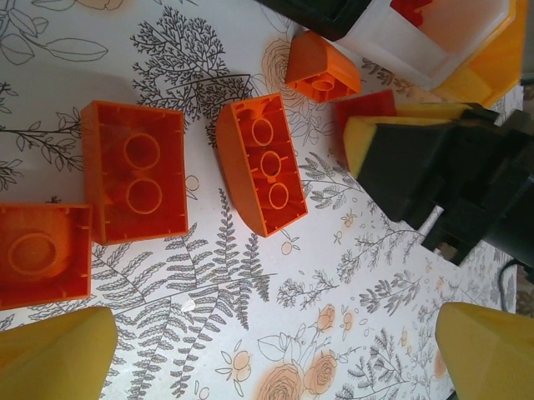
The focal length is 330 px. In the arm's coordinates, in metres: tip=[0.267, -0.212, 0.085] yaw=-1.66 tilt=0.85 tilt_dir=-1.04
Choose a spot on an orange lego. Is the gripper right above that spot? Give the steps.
Orange lego: pixel (254, 145)
Spot straight below the gripper: (167, 278)
Error right in the image ≈ 0.035 m
Error up in the image ≈ 0.061 m
Image right, in the arm's axes = (cos(yaw), sin(yaw)) = (cos(-1.66), sin(-1.66)) = (-0.089, -0.996)
Image up, in the arm's axes = (-sin(yaw), cos(yaw)) = (0.996, -0.089)
Move = error right × image right + error up × image up = 0.035 × (-0.089, -0.996) + 0.061 × (0.996, -0.089) = (0.058, -0.040) m
Target = tip + move = (0.267, -0.212) + (0.058, -0.040) = (0.325, -0.252) m
Length of the move = √(0.058² + (-0.040)²) = 0.070 m
Lined up (within 0.02 m)? 0.070 ≥ 0.02, so no
